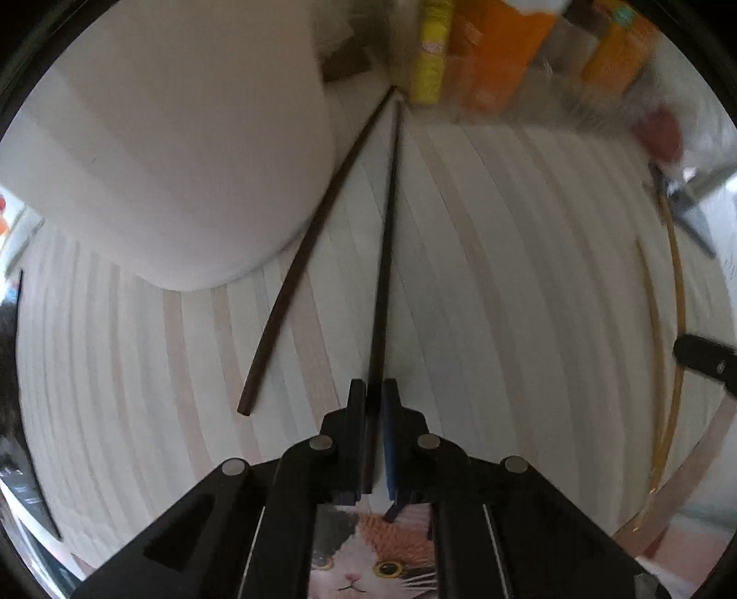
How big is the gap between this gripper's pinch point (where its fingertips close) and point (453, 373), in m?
0.04

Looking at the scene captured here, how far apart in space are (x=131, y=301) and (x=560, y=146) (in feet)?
1.21

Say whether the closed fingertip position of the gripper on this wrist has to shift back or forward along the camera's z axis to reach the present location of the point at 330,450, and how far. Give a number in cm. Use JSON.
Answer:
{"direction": "back", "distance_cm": 5.8}

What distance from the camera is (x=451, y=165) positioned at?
0.17m

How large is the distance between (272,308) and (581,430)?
0.665 feet

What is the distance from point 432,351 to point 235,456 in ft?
0.41

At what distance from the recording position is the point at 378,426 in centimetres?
13.3

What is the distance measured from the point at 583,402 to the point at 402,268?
142 mm

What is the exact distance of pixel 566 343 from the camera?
14.2 cm

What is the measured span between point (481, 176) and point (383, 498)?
20.6 centimetres

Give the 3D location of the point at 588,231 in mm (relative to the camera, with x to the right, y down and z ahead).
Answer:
(160, -60, 157)

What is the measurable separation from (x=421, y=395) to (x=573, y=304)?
0.11 meters

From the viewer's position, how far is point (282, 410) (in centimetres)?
13.7

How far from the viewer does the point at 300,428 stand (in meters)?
0.14

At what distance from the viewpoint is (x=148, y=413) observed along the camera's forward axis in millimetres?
136

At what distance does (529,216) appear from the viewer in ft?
0.52

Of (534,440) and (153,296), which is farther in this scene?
(153,296)

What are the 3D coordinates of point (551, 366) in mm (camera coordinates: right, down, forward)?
(105, 31, 139)

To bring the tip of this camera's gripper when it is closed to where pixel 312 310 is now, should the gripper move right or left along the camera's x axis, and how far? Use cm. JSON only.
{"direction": "left", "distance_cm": 3.2}

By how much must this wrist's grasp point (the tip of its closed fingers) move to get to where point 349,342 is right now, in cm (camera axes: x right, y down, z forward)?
(-1.1, -1.9, 1.4)

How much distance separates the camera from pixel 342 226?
6.29 inches

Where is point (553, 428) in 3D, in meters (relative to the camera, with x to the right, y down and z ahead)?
(0.107, 0.069, 0.132)

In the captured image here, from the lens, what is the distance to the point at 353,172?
0.558 feet

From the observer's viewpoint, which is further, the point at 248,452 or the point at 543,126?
the point at 543,126

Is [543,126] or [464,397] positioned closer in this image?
[464,397]
